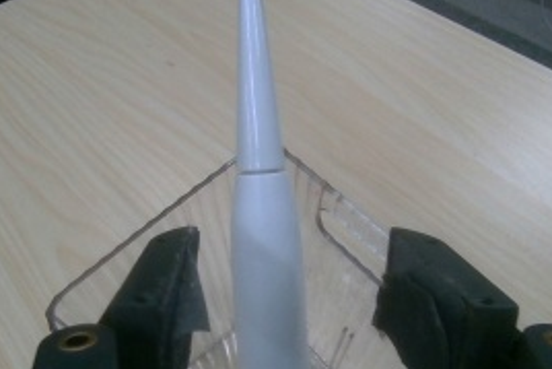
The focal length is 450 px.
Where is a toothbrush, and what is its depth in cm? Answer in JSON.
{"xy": [268, 254], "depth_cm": 13.2}
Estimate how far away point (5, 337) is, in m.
0.24
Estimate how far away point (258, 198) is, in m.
0.13
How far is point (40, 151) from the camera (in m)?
0.31
